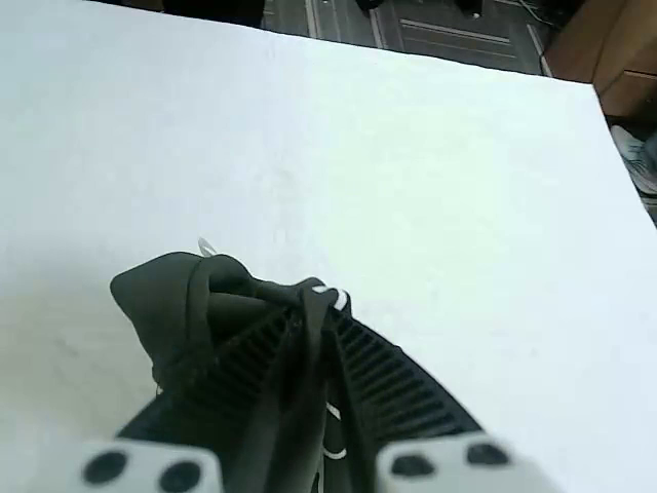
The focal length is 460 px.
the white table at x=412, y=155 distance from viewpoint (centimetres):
43.2
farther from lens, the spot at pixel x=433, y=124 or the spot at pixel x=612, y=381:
spot at pixel x=433, y=124
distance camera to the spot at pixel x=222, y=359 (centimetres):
10.3
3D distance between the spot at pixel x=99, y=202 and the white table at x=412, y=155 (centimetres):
26.5
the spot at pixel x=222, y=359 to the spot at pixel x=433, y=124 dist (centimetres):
40.2
